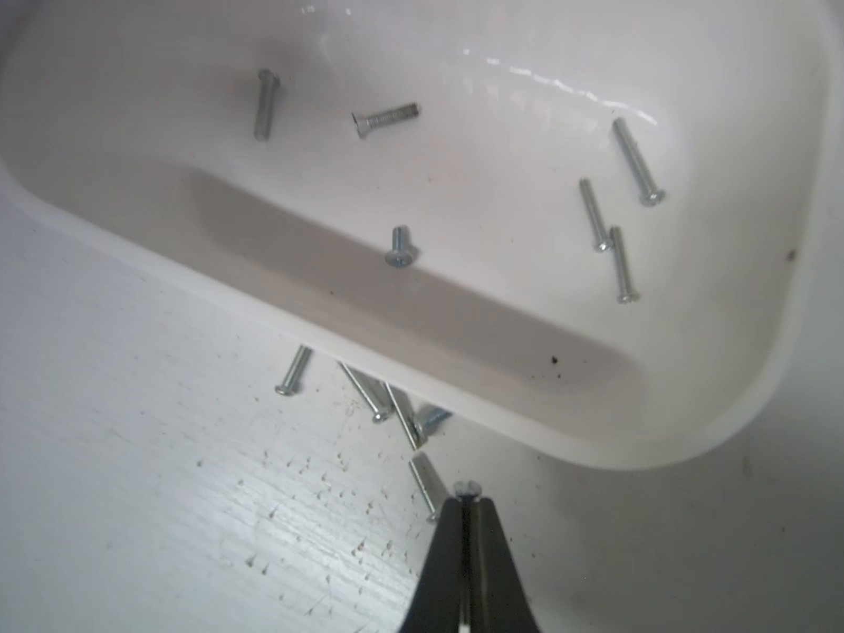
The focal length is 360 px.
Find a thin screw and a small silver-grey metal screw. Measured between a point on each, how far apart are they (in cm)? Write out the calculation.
Thin screw: at (268, 77), depth ≈ 17.8 cm
Small silver-grey metal screw: at (651, 192), depth ≈ 16.5 cm
Offset across the image ≈ 19.4 cm
Depth offset = 17.8 - 16.5 = 1.3 cm
Straight-line distance = √(offset across the image² + depth offset²) = √(19.4² + 1.3²) = 19.4 cm
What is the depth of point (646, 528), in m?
0.14
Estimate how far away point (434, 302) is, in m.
0.16
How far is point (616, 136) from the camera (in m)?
0.17
